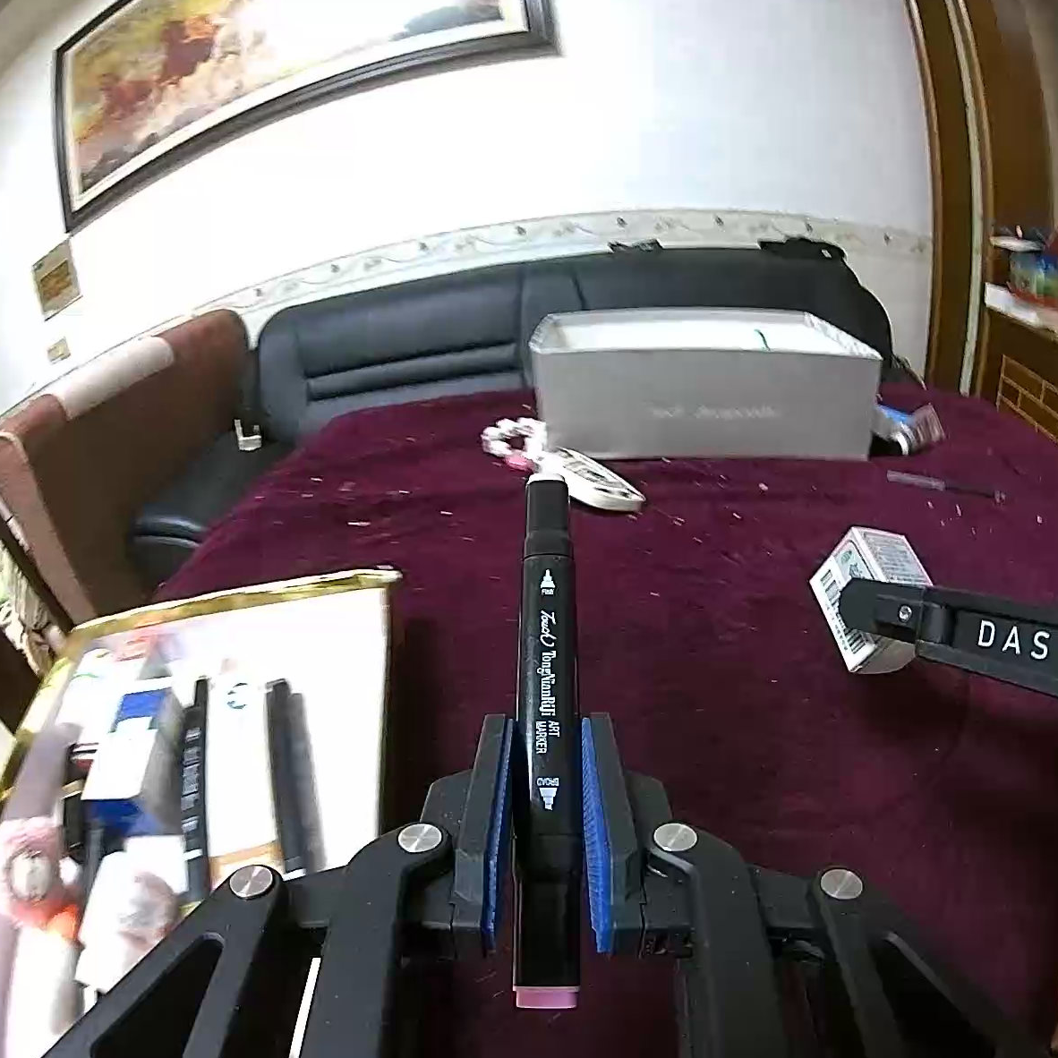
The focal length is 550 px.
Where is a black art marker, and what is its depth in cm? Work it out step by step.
Location: (546, 669)
Opposite edges: (513, 742), (580, 742)
Size in pixels = 580 - 513 = 67 px
Real size ≈ 1.4 cm
Depth = focal length × real size / size in pixels = 550 × 1.4 / 67 = 11.5 cm
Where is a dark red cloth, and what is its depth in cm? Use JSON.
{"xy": [719, 705], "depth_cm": 24.4}
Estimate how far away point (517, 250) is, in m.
1.391
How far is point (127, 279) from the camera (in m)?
1.339
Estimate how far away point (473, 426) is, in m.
0.552
